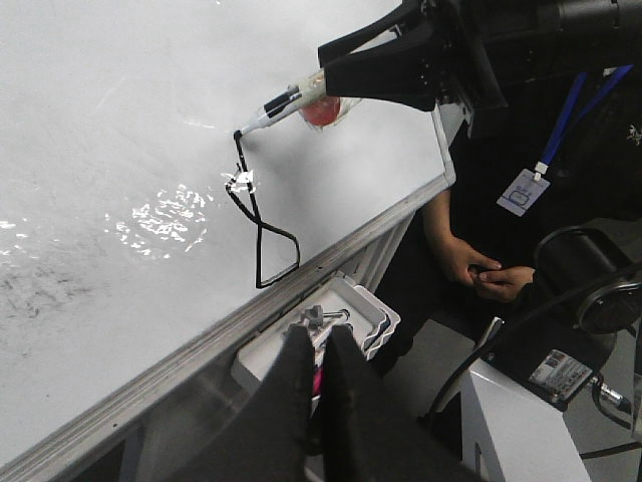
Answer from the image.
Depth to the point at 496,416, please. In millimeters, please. 491 mm
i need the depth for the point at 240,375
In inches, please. 19.0 in
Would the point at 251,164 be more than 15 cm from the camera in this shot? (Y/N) Y
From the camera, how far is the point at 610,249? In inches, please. 17.9 in
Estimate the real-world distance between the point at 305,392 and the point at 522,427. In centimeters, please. 48.4 cm
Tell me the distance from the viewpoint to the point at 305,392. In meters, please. 0.083 m
